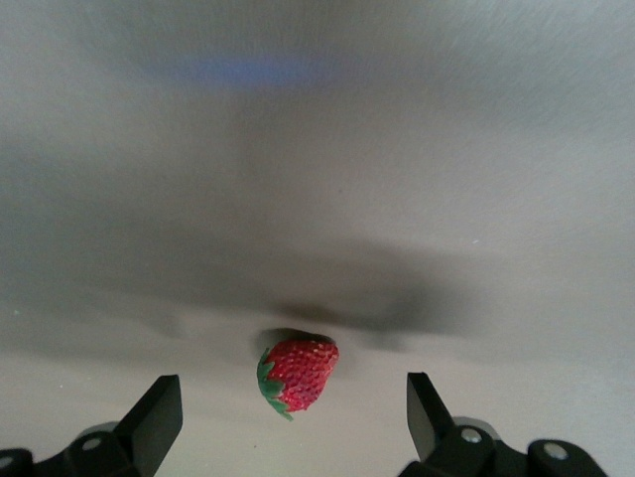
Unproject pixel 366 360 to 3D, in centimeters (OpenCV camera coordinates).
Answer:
(2.3, 5.8, 18.5)

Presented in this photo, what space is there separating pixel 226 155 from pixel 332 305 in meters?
0.077

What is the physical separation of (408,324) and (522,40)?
11.4 centimetres

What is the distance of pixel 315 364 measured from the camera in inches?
6.64

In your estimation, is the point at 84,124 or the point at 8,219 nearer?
the point at 84,124

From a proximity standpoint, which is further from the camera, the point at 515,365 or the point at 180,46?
the point at 515,365

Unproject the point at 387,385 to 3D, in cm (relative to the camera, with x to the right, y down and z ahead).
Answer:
(3.4, 7.3, 19.4)

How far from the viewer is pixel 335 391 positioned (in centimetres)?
20.1

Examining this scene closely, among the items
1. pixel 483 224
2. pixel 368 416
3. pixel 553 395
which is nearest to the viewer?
pixel 483 224

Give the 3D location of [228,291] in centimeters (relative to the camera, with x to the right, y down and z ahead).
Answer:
(-4.0, 2.3, 16.9)

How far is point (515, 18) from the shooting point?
0.340ft

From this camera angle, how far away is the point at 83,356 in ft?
0.674

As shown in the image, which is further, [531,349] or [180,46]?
[531,349]

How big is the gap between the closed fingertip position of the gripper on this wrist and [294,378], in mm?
2

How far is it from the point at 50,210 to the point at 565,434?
27.1 cm

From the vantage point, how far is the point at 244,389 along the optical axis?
0.679 ft

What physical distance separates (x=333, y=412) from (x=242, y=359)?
0.201 ft

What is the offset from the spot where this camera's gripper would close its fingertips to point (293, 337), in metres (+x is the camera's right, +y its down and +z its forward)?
(-0.002, -0.014, 0.017)

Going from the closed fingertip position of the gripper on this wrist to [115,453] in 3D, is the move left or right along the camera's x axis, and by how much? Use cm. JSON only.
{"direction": "left", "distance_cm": 4.2}

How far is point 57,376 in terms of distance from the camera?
0.718 ft

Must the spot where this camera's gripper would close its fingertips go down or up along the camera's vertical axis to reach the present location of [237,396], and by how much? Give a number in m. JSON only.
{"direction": "down", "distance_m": 0.026}

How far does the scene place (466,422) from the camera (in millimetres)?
196

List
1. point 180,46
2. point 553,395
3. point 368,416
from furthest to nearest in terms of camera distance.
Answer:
1. point 368,416
2. point 553,395
3. point 180,46

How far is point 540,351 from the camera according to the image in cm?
17.1

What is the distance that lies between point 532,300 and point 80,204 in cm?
18.6

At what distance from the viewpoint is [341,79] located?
0.117 metres

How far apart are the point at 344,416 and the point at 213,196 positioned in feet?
0.472
